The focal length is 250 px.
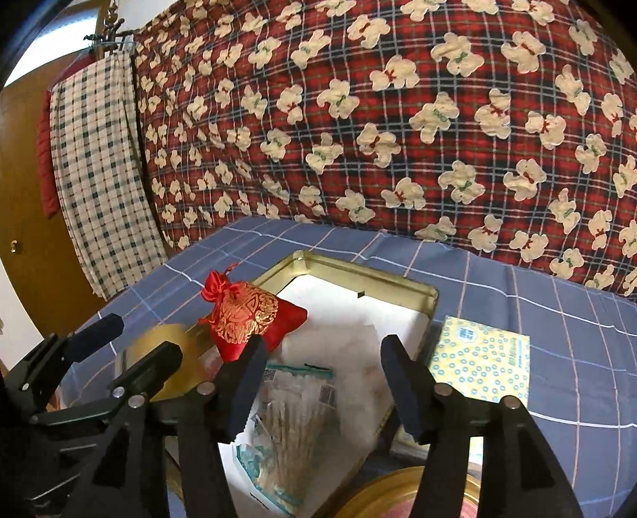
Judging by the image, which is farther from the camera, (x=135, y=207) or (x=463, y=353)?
(x=135, y=207)

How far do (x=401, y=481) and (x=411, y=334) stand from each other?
0.538ft

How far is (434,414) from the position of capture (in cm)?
6.0

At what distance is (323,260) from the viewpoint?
322 millimetres

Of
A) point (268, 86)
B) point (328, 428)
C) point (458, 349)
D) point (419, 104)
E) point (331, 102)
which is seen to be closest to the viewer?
point (328, 428)

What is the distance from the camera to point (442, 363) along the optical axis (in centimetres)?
16.0

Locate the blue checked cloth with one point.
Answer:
(563, 320)

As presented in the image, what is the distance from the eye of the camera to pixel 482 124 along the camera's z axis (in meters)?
0.264

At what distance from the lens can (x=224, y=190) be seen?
67.3 centimetres

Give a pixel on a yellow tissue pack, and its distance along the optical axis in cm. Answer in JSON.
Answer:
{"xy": [482, 361], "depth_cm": 15.1}

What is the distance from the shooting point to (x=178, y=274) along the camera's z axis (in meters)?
0.421

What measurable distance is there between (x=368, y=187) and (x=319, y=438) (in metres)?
0.386

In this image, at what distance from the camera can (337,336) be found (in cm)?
19.0

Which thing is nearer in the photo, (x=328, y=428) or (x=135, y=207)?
(x=328, y=428)

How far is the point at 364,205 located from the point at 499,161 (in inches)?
10.09

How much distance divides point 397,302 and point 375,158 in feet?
0.793

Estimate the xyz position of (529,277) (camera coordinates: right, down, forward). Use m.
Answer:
(0.353, 0.024, 0.306)

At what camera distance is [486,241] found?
1.205 ft

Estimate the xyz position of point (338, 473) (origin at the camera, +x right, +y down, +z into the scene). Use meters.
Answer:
(0.013, 0.144, 0.121)

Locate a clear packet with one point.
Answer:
(296,418)
